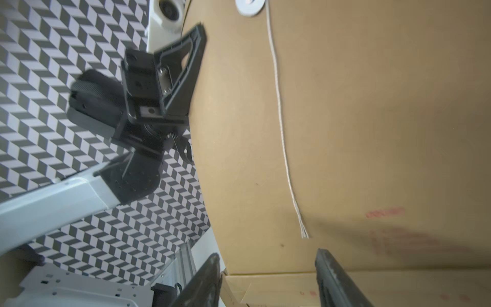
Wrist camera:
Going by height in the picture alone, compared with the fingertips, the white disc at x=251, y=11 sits higher.
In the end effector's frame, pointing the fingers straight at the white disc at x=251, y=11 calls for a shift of 0.3 inches left and 4.8 inches up.
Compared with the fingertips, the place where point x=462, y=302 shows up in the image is lower.
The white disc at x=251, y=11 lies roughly 5.9 inches from the fingertips.
